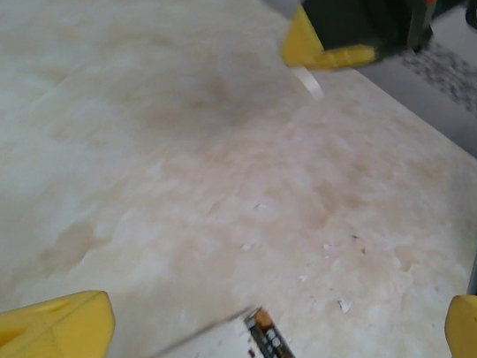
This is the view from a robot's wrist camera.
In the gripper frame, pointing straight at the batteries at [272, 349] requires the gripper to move down.
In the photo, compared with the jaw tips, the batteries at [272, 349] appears lower.
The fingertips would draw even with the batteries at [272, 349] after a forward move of 9.1 centimetres.
